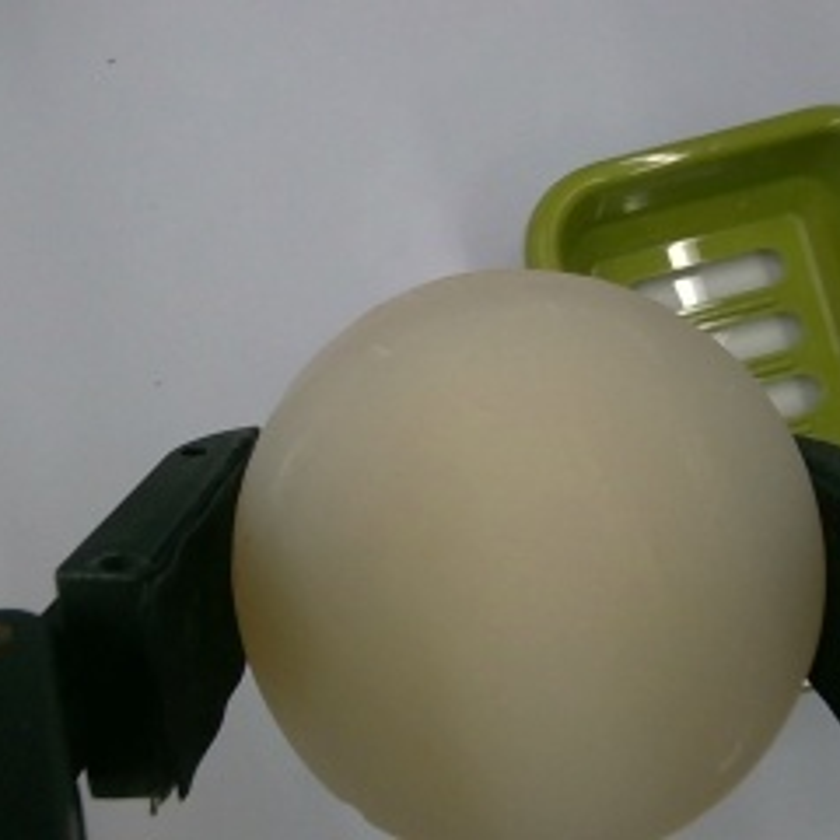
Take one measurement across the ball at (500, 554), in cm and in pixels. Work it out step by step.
Physical span ≈ 6.0 cm
Edge pixels: (236, 554), (820, 554)
Span in pixels = 820 − 236 = 584 px
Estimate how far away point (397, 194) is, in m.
0.21
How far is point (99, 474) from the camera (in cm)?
21.2
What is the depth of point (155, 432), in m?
0.21
